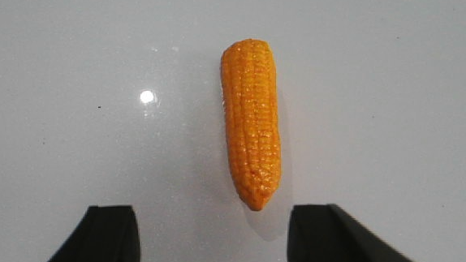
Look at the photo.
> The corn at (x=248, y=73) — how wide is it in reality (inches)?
Roughly 1.5 inches.
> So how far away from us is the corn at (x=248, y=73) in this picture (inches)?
Roughly 11.9 inches.
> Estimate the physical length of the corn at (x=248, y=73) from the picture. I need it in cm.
Roughly 13.2 centimetres.
